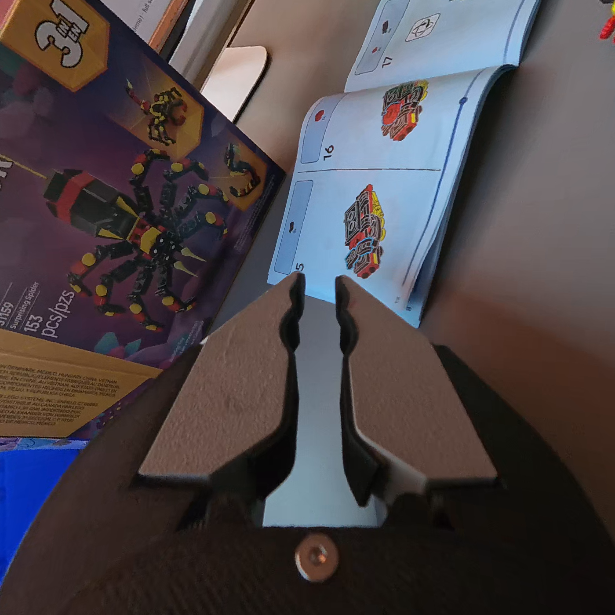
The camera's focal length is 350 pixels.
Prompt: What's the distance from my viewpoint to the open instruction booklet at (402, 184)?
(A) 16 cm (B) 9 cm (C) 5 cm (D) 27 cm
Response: A

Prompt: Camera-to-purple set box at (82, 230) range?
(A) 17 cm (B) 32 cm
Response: A

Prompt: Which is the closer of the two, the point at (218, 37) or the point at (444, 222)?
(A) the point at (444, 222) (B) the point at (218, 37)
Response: A

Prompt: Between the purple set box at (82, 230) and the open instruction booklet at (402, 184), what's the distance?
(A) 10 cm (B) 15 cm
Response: B

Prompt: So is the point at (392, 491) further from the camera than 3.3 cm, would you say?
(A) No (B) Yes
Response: B

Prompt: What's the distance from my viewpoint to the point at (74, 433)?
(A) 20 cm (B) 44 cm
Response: A

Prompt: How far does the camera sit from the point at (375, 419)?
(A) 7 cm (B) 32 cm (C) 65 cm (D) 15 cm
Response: A

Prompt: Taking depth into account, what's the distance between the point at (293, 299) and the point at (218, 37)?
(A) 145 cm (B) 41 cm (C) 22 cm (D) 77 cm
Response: C

